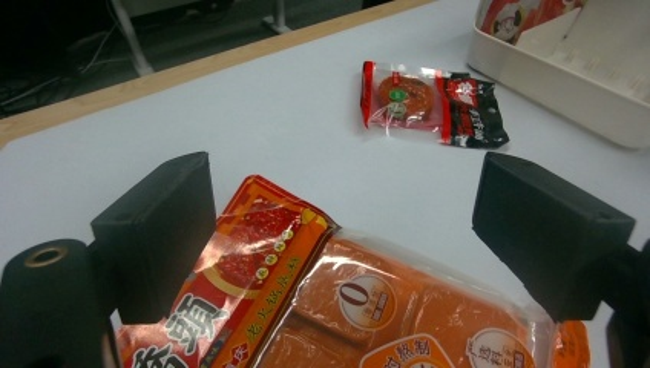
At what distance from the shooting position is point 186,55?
66.37 inches

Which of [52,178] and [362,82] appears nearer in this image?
[52,178]

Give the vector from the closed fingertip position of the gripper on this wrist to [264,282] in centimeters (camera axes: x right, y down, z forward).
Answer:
(-4.5, 7.0, 11.5)

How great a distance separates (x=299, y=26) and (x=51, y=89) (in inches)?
49.37

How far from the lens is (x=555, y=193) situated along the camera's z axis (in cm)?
7.3

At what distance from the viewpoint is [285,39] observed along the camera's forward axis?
1.611ft

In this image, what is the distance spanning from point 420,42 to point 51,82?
1.73 metres

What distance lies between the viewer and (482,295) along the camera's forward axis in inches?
8.97

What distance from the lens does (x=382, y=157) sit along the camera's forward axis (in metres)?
0.32

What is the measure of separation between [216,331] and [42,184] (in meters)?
0.21

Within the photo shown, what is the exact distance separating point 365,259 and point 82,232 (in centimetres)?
21.7

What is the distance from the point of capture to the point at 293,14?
201.3 centimetres

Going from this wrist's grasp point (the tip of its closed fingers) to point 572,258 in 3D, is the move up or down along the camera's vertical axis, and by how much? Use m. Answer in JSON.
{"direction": "down", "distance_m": 0.020}

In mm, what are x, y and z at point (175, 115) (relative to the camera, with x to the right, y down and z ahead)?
(-158, -73, 350)

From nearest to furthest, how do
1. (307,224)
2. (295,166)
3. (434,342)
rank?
(434,342)
(307,224)
(295,166)

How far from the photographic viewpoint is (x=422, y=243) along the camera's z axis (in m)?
0.26

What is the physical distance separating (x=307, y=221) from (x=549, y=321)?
0.570ft

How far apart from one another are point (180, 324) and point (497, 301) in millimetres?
209

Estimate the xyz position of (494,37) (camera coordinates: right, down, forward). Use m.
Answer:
(0.197, -0.171, 0.385)

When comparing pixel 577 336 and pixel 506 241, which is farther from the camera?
pixel 577 336

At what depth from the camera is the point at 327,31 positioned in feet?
1.65

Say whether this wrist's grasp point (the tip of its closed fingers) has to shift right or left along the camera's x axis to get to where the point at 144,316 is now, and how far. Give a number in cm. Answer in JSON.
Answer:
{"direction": "left", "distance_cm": 4.3}

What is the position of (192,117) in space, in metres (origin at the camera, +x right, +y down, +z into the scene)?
(-0.139, -0.071, 0.349)

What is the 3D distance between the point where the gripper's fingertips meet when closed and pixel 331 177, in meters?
0.19

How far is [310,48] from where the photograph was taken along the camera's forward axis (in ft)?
1.49

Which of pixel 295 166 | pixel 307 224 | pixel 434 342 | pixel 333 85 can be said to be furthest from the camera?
pixel 333 85

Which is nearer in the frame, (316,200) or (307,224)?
(307,224)
